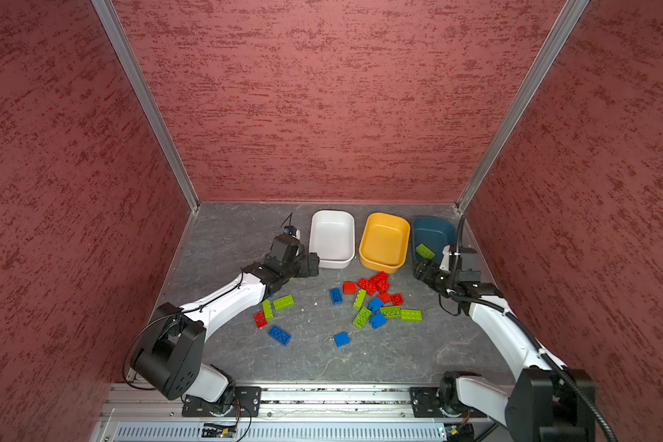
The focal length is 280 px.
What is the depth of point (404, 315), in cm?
90.1
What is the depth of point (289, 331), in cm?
88.2
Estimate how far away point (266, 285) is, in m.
0.615
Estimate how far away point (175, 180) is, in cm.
113.4
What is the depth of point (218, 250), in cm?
108.0
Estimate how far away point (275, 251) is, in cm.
67.8
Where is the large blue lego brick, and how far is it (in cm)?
(280, 336), 85.9 cm
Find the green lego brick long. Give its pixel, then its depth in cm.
(280, 304), 92.3 cm
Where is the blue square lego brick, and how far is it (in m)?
(342, 339), 0.870 m
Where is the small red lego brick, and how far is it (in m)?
(259, 318), 0.891 m
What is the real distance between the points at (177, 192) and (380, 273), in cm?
86.9
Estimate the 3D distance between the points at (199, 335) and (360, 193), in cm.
93.8
